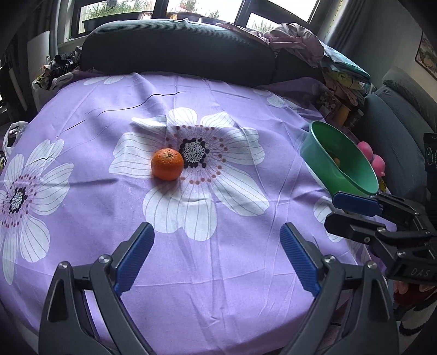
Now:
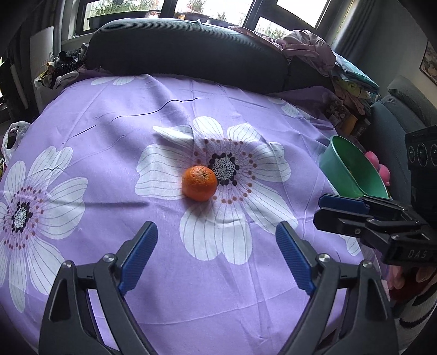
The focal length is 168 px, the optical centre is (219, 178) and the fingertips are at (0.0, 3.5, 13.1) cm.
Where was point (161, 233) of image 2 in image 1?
[125, 204]
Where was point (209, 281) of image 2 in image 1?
[164, 252]
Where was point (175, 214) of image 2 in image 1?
[141, 190]
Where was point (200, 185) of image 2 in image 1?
[165, 164]
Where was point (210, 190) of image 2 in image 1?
[175, 169]
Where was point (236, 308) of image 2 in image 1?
[189, 282]
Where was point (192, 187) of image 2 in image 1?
[158, 167]
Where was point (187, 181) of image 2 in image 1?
[154, 161]
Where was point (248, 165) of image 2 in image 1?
[219, 149]
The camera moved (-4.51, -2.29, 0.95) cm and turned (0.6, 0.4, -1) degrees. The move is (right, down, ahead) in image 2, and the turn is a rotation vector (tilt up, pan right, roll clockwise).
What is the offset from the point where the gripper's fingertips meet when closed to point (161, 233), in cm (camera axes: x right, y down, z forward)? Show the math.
Same point in image 1: (125, 204)
Lens distortion: too large to triangulate
Estimated depth ≈ 14.1 cm
Right of the camera ≈ -5.2 cm
Down from the camera ≈ 4.9 cm
Offset = (right, down, depth) - fingertips = (-5.2, 4.9, 14.1) - (0.0, 3.5, 13.1) = (-5.2, 1.4, 1.0) cm
Between the fingers? no
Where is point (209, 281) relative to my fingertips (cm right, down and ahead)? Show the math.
Same point in image 1: (164, 252)
Lens distortion: too large to triangulate
Estimated depth ≈ 13.5 cm
Right of the camera ≈ -0.9 cm
Down from the camera ≈ 9.6 cm
Offset = (right, down, depth) - fingertips = (-0.9, 9.6, 13.5) - (0.0, 3.5, 13.1) = (-0.9, 6.1, 0.4) cm
Between the fingers? no
